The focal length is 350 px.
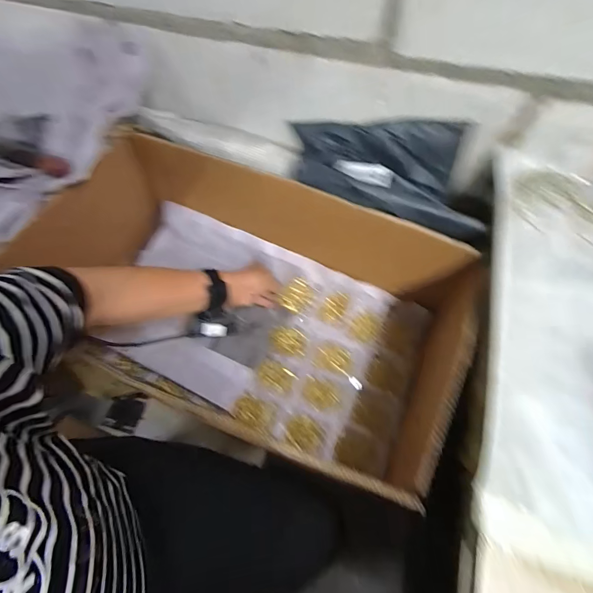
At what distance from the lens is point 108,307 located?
409 millimetres

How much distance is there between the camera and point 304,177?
20.78 inches

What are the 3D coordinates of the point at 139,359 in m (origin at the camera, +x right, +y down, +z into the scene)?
(-0.265, 0.107, 0.598)

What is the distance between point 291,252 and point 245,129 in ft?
0.764

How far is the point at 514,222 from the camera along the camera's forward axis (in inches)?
18.56

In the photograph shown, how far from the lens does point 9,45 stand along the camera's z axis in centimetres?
66.7

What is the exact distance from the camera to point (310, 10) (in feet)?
1.474

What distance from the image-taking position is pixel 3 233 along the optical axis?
46.0 cm

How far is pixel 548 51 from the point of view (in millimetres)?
407

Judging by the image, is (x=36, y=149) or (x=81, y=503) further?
(x=36, y=149)

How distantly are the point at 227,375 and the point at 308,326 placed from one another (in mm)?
168

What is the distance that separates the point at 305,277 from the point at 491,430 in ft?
1.370

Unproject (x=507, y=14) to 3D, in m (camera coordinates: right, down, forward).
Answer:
(0.234, -0.312, 0.393)

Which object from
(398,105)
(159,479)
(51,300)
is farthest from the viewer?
(159,479)

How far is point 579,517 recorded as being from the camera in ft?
1.053

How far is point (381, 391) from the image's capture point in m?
0.589

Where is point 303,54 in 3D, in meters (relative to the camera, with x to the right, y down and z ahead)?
(0.010, -0.338, 0.496)

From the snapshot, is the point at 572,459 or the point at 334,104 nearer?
the point at 572,459

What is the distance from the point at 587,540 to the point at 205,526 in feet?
1.534

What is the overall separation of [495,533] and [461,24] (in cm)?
53.9

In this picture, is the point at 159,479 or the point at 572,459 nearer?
the point at 572,459

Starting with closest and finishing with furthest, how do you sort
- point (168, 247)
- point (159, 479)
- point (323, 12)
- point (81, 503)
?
point (81, 503) → point (323, 12) → point (159, 479) → point (168, 247)

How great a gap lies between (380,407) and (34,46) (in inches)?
34.39
